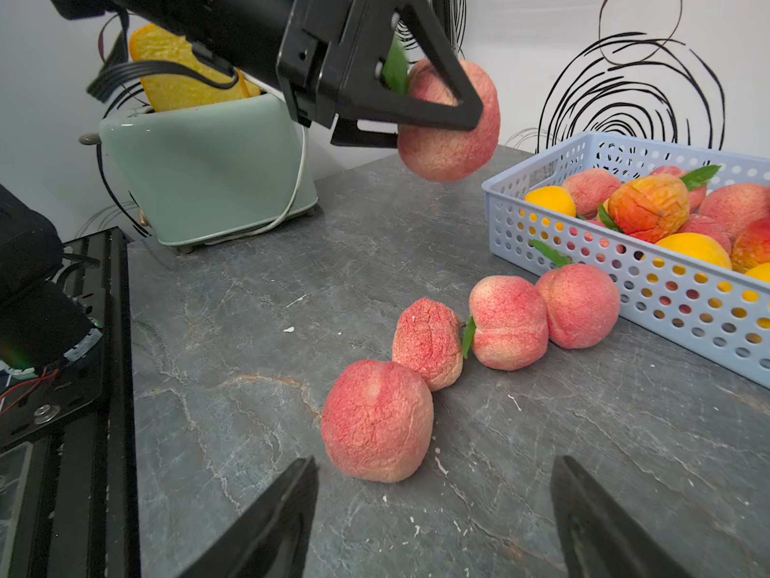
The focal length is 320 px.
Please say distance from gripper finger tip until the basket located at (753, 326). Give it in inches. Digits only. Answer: 10.6
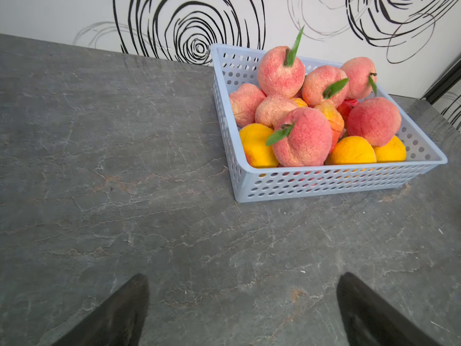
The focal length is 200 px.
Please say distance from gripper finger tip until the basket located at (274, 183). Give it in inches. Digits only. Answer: 6.2
